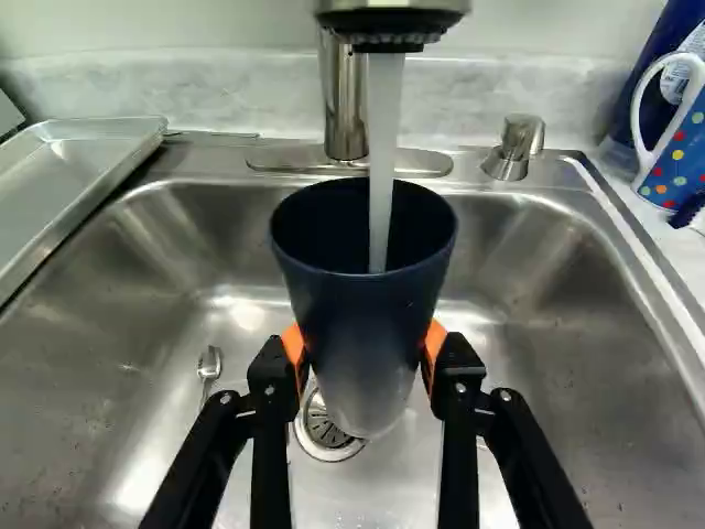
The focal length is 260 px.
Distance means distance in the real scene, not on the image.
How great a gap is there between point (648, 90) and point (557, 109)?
9.6 cm

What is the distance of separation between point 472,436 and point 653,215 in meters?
0.345

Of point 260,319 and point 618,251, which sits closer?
point 618,251

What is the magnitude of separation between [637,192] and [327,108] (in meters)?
0.360

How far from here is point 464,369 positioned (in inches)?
4.74

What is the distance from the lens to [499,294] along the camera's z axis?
1.237 ft

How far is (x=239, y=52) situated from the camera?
0.322 m

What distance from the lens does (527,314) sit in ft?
1.175

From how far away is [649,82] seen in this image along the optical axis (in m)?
0.243

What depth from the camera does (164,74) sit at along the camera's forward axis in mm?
336

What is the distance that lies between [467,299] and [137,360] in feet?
1.517

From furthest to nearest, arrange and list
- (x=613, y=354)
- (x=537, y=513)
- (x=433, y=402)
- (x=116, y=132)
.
1. (x=116, y=132)
2. (x=613, y=354)
3. (x=433, y=402)
4. (x=537, y=513)

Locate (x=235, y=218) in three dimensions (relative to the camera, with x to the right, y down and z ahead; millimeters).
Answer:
(-171, -77, 347)

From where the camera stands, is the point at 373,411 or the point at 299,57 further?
the point at 299,57

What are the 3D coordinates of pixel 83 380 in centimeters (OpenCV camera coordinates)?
(-29.7, 11.1, 26.7)

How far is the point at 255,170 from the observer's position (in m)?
0.327

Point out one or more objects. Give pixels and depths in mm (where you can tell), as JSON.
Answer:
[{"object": "faucet", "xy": [392, 20], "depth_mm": 70}, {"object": "drain", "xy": [324, 433], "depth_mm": 342}, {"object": "dark blue cup", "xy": [364, 303]}, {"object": "shallow metal tray", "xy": [105, 150], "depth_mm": 357}, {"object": "spoon", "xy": [208, 367], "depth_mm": 375}]

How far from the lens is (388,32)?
0.244ft
